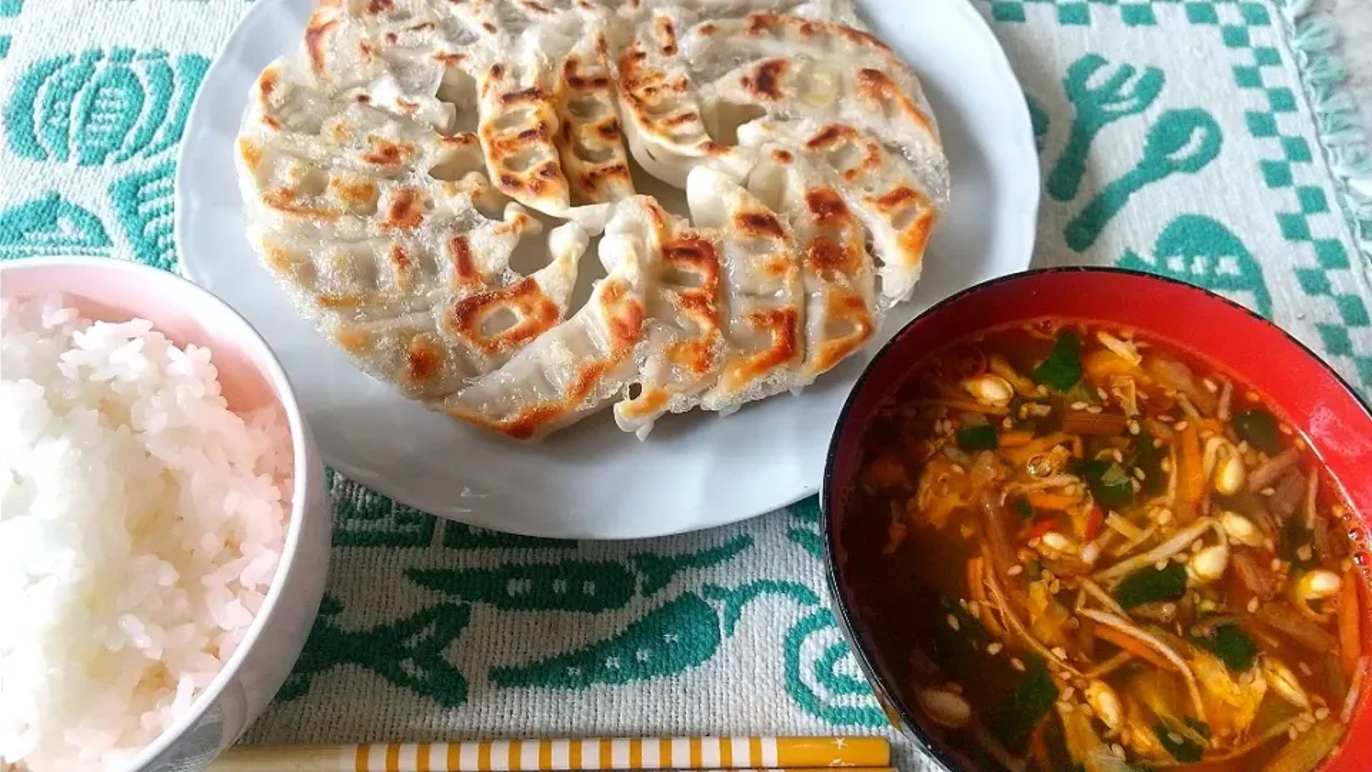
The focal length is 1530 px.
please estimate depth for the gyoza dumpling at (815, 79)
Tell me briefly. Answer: Maybe 16.4 inches.
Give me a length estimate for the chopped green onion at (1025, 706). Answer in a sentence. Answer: It measures roughly 0.7 inches.
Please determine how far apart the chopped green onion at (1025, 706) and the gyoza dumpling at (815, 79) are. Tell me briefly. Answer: Just about 7.0 inches.
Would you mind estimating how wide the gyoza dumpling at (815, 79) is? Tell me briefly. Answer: Somewhere near 1.0 inches.
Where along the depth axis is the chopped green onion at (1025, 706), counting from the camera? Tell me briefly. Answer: About 13.2 inches.
